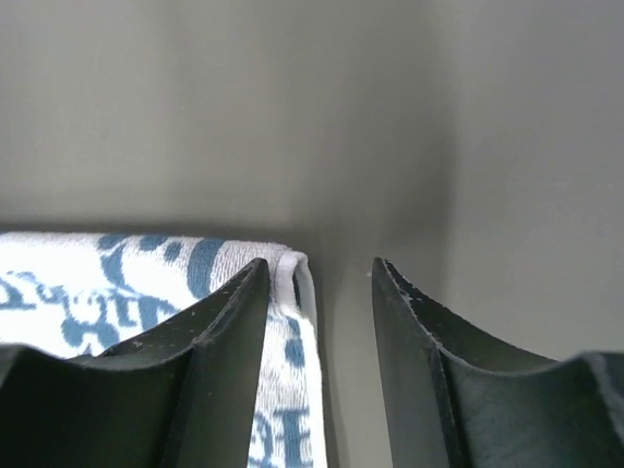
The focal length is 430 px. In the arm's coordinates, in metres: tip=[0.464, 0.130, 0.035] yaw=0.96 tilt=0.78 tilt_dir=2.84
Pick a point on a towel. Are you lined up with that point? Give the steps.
Towel: at (62, 294)
Where the gripper would land if lowered straight down: (331, 258)
Offset right in the image ≈ -0.126 m
Offset up in the image ≈ -0.026 m
Image right, in the arm's axes = (cos(yaw), sin(yaw)) = (cos(0.96), sin(0.96)) = (0.574, 0.819)
Image up, in the arm's axes = (-sin(yaw), cos(yaw)) = (-0.819, 0.574)
Move = offset right * image right + offset up * image up = -0.126 * (0.574, 0.819) + (-0.026) * (-0.819, 0.574) = (-0.051, -0.118) m
Goal = tip + move = (0.464, 0.130) + (-0.051, -0.118) = (0.413, 0.012) m
Length of the move = sqrt((-0.051)^2 + (-0.118)^2) = 0.129 m
Lined up (within 0.02 m)? 0.129 >= 0.02, so no
